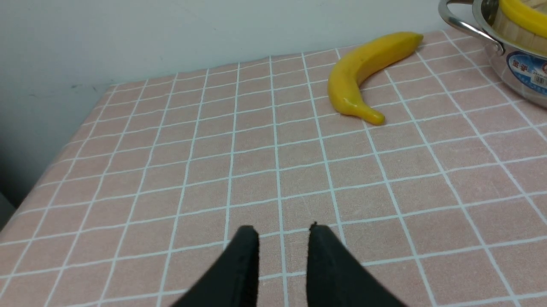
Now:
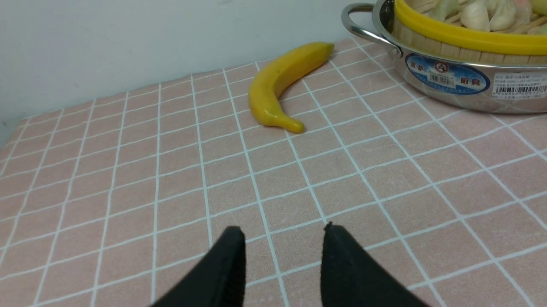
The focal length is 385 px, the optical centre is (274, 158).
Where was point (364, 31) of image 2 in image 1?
[463, 24]
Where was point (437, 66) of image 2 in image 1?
[545, 68]
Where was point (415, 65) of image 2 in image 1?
[518, 65]
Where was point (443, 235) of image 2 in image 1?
[533, 251]
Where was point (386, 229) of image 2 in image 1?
[469, 235]
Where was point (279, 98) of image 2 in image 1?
[360, 87]
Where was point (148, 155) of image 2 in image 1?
[224, 132]
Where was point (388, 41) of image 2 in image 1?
[489, 37]
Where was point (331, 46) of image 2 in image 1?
[420, 37]
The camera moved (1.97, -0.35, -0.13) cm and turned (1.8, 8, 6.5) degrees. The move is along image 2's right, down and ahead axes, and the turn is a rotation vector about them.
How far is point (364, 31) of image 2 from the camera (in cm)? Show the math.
Same point in image 1: (463, 24)
Lens distortion: small
Corrected for the turn = (463, 24) rotated by (-1.8, -8, -6.5) degrees = (384, 28)
Disparity in x = 384 - 364 = 20 px
Pixels from centre = 384 - 274 = 110 px
Depth = (focal length * move right - pixels from centre * move ahead) / disparity = (385 * 1.97 - 110 * (-0.13)) / 20 = (758.45 - (-14.3)) / 20 = 772.75 / 20 = 38.6 cm
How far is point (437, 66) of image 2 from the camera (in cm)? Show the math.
Same point in image 1: (545, 68)
Lens distortion: small
Corrected for the turn = (545, 68) rotated by (-1.8, -8, -6.5) degrees = (460, 63)
Disparity in x = 460 - 437 = 23 px
Pixels from centre = 460 - 274 = 186 px
Depth = (focal length * move right - pixels from centre * move ahead) / disparity = (385 * 1.97 - 186 * (-0.13)) / 23 = (758.45 - (-24.18)) / 23 = 782.63 / 23 = 34.0 cm
